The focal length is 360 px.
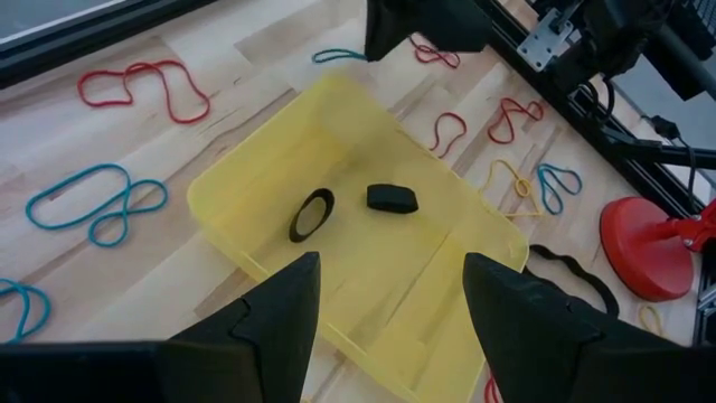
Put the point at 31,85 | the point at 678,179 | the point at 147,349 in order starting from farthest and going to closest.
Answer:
the point at 678,179 > the point at 31,85 > the point at 147,349

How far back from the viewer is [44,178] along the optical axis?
0.270 meters

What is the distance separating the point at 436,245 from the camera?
38.3 centimetres

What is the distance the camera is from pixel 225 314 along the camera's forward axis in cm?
6.7

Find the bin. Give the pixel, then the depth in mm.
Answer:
[224,196], 317 mm

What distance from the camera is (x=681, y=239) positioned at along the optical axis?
1.665ft

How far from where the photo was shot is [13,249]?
24.8 cm

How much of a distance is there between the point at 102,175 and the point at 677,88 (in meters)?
0.995

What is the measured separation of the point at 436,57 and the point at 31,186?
18.07 inches

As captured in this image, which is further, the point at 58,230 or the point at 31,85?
the point at 31,85

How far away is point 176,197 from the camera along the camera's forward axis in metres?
0.301

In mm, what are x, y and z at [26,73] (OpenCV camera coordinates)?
(-268, -105, 287)

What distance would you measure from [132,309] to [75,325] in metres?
0.034

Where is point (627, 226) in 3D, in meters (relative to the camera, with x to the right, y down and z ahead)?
(0.360, 0.029, 0.485)

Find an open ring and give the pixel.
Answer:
(311, 215)

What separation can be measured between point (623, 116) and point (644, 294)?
32.5 centimetres

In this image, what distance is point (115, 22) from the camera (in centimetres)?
32.1

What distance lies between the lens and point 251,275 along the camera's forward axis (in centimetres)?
29.8
